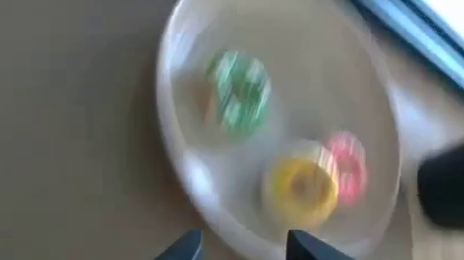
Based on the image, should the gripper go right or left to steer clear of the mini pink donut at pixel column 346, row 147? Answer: left
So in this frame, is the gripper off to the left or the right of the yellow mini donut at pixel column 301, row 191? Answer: left
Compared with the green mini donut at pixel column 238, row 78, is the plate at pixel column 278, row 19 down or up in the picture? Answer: up
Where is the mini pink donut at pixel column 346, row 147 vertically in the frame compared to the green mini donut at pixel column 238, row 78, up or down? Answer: down
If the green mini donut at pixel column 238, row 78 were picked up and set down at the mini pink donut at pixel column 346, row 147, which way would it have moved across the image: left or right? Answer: right
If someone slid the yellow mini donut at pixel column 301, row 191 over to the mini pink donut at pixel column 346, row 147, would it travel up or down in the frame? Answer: up
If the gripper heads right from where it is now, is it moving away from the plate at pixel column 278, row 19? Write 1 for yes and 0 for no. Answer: 0
